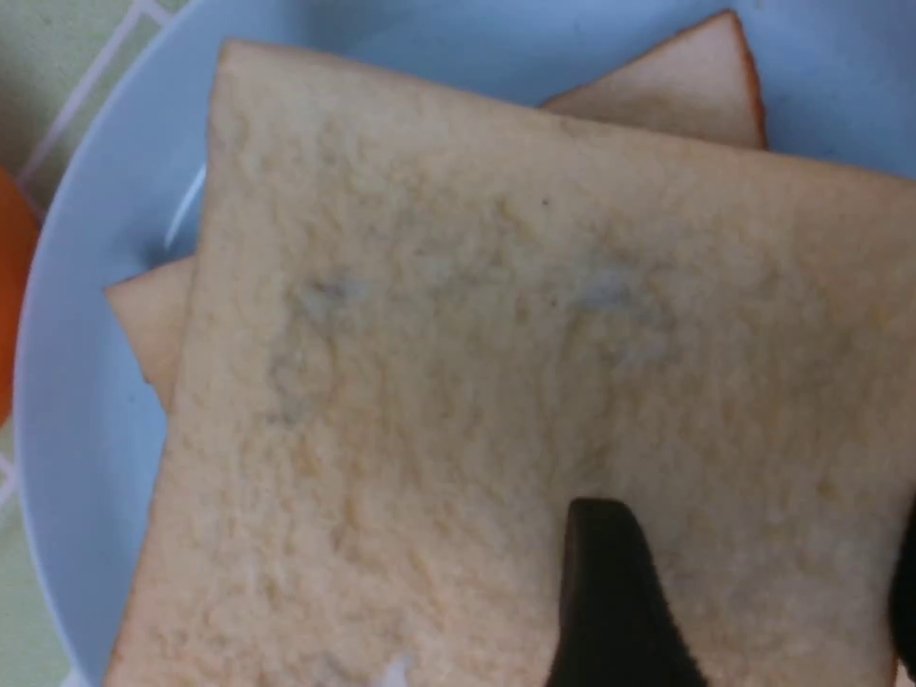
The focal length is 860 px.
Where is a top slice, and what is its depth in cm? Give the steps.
Position in the image: (489, 334)
Edges: (178, 364), (913, 498)
Size in the image = √((913 - 178)² + (498 - 364)²) = 747 px
True size ≈ 10.1 cm
Distance = focal length × true size / size in the image = 860 × 10.1 / 747 = 11.6 cm
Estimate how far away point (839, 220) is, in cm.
10.7
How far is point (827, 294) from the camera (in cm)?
10.8
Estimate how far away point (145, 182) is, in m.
0.16
